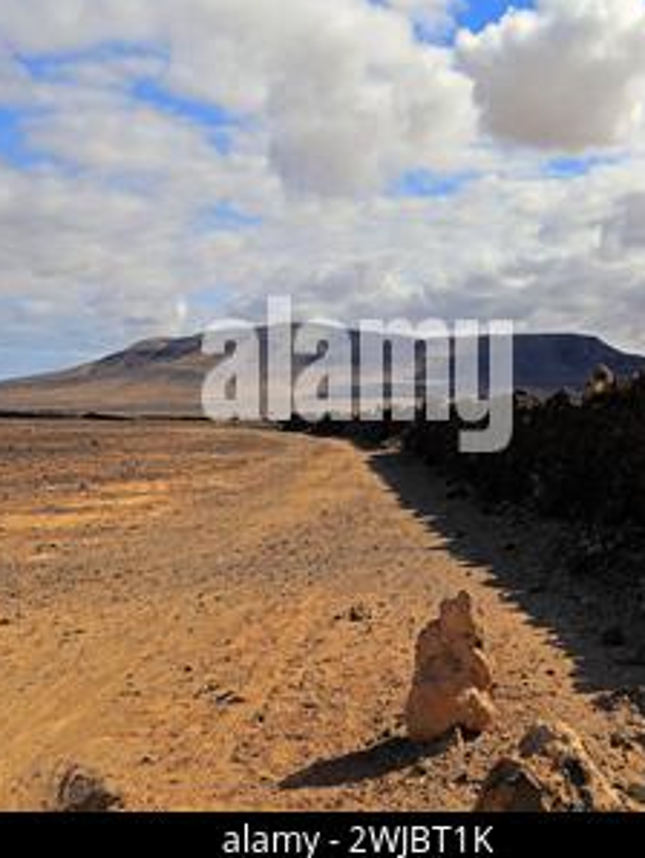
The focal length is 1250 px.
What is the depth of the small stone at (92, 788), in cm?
642.8
